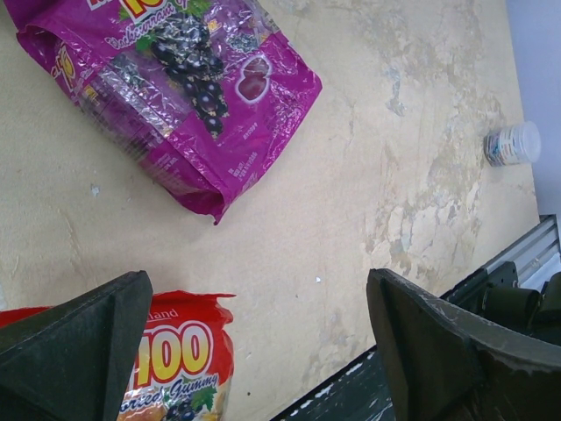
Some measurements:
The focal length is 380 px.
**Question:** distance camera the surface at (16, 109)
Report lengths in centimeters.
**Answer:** 22.8

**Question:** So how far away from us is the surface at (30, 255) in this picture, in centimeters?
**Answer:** 22.9

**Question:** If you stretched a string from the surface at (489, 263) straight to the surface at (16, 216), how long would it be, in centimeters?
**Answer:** 58.5

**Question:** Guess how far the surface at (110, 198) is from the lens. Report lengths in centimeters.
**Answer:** 25.7

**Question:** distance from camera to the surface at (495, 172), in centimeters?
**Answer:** 58.4

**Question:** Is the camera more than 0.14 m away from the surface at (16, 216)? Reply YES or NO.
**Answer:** YES

